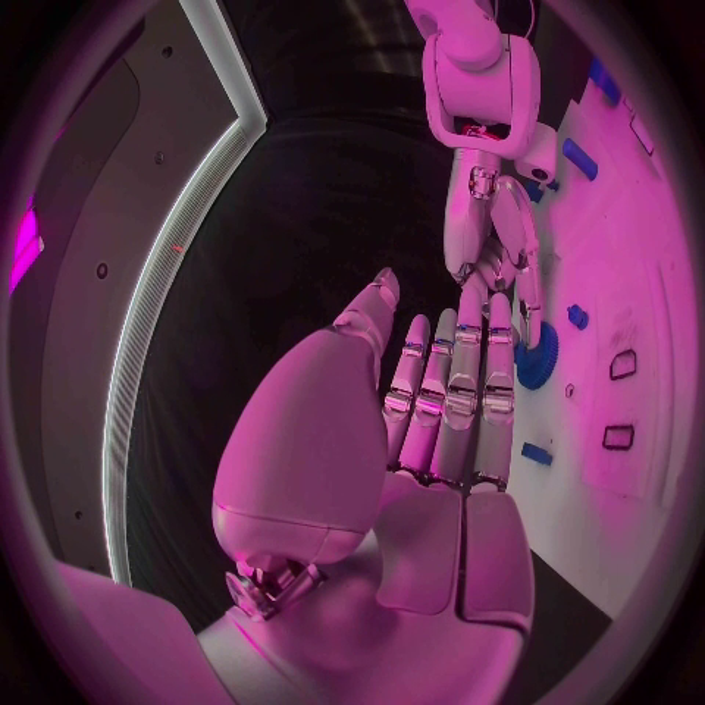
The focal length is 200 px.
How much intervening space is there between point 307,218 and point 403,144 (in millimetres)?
543

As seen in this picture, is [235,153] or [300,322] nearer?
[300,322]

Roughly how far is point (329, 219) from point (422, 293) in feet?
1.405

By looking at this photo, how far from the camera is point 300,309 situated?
66.5 centimetres

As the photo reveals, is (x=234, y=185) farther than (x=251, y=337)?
Yes

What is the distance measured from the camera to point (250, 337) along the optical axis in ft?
2.261

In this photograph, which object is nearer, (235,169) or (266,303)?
(266,303)

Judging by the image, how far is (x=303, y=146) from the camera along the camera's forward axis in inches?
34.58

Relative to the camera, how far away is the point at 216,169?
92.0 cm

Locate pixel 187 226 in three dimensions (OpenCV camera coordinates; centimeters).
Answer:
(-105.0, -63.6, 89.9)

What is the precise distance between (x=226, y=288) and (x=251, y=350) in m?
0.307

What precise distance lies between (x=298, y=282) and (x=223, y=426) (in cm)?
51.3

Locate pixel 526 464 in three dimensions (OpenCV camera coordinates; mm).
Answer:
(161, 84, 136)

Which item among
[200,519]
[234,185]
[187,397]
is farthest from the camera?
[234,185]

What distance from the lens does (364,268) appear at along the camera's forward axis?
0.645 meters

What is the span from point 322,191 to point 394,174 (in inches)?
12.33

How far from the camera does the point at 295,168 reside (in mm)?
840

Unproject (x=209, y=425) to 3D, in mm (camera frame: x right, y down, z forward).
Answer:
(-575, 226, 651)

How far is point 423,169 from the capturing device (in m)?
0.685

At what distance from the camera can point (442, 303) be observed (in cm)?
56.9

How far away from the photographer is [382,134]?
77.6 centimetres

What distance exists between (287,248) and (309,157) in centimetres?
49.1

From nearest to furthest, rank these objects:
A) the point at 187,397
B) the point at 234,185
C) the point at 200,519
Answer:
the point at 200,519 < the point at 187,397 < the point at 234,185
